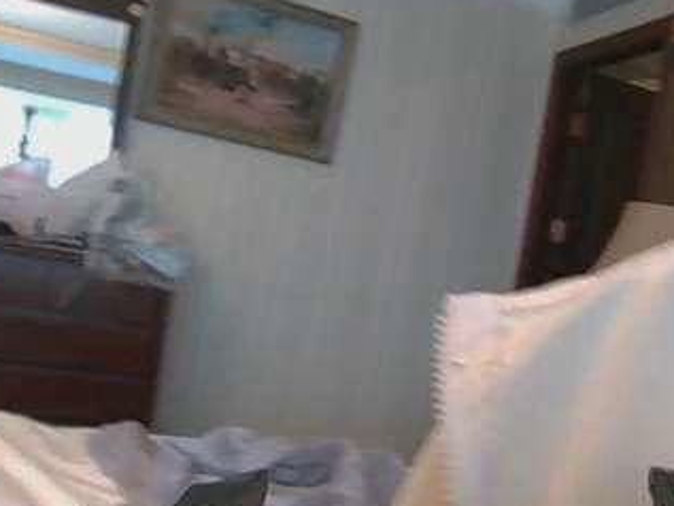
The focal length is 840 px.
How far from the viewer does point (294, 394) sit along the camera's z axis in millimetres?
3566

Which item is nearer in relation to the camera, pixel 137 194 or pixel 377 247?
pixel 137 194

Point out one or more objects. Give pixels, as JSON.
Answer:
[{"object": "hanging cloth", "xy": [645, 390]}]

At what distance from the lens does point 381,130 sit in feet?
11.934

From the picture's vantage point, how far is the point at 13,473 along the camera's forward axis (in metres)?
1.182

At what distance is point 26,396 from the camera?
2.795 metres

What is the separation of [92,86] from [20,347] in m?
1.044

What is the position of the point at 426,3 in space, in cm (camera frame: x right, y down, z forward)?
(39.4, -108.3, 367.5)

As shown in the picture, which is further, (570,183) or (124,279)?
(570,183)

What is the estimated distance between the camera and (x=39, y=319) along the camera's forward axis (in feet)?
9.192

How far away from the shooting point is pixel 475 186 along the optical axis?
3778 millimetres

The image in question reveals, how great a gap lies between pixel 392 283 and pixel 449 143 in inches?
26.66

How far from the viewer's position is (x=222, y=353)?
3468 millimetres

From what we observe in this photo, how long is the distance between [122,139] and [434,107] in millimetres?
1325

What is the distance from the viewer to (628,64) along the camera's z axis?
3472 mm

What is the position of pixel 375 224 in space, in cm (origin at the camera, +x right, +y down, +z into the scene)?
(17.2, -12.1, 364.7)

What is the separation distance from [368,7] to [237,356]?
1.566m
